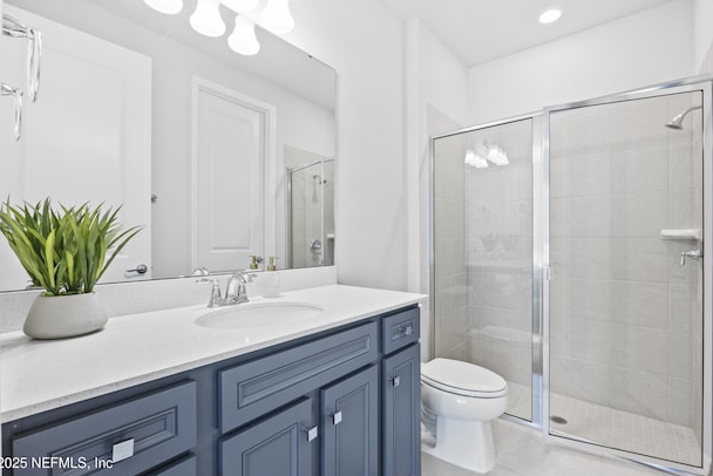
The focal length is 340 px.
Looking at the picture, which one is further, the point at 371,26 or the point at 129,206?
the point at 371,26

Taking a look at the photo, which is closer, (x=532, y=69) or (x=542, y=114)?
(x=542, y=114)

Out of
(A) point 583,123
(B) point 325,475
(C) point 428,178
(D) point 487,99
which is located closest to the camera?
(B) point 325,475

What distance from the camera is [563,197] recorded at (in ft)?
6.72

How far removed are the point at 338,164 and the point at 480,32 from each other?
1.63m

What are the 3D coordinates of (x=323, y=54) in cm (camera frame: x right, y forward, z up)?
(-18, 181, 97)

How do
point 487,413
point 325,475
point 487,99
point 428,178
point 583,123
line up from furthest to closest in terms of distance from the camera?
1. point 487,99
2. point 428,178
3. point 583,123
4. point 487,413
5. point 325,475

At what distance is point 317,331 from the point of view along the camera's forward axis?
3.27 ft

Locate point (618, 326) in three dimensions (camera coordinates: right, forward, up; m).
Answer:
(1.61, 2.11, -0.54)

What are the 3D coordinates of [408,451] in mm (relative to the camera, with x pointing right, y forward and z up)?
(216, 1430, -884)

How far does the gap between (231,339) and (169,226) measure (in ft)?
1.98

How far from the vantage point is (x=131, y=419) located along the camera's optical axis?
649mm

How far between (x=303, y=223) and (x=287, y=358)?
903mm

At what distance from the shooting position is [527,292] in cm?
215

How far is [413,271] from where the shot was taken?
2.29 meters

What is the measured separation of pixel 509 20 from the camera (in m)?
2.37

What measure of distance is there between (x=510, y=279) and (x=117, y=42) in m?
2.29

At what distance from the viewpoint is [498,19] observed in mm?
2365

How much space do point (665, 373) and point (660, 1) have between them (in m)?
2.27

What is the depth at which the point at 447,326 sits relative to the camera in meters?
2.44

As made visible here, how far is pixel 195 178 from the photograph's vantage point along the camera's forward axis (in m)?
1.33

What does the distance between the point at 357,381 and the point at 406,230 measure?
1.31m

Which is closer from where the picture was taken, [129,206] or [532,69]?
[129,206]
